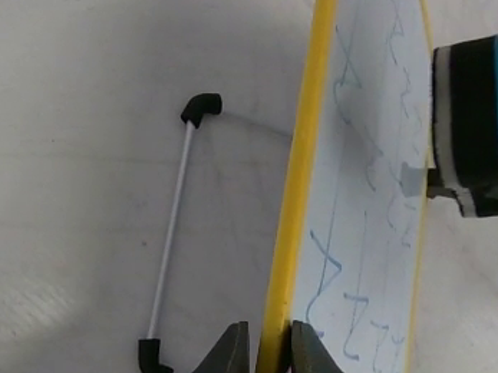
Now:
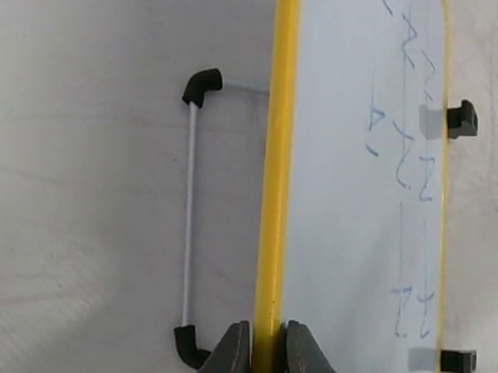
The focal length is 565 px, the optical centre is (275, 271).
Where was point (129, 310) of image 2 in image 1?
[88, 353]
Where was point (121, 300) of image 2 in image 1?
[79, 343]
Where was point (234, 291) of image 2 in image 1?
[196, 326]
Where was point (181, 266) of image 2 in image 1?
[140, 303]
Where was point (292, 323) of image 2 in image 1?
on the gripper
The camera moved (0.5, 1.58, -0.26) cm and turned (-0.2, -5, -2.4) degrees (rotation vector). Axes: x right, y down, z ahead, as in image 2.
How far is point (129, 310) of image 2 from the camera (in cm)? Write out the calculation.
Match in image 1: (88, 353)
Lens distortion: small
With the camera's turn undone = (88, 353) rotated by (0.2, 5, 2.4) degrees = (138, 342)
Parallax in y = 342 - 310 = 32 px
Pixels from centre = 342 - 271 = 71 px
Depth = (focal length × move down - pixels from centre × move ahead) / parallax = (565 × 1.58 - 71 × (-0.26)) / 32 = (892.7 - (-18.46)) / 32 = 911.16 / 32 = 28.5 cm
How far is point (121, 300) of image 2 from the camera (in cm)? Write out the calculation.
Match in image 1: (79, 343)
Lens distortion: small
With the camera's turn undone = (79, 343) rotated by (0.2, 5, 2.4) degrees = (130, 332)
Parallax in y = 332 - 300 = 32 px
Pixels from centre = 332 - 271 = 61 px
Depth = (focal length × move down - pixels from centre × move ahead) / parallax = (565 × 1.58 - 61 × (-0.26)) / 32 = (892.7 - (-15.86)) / 32 = 908.56 / 32 = 28.4 cm
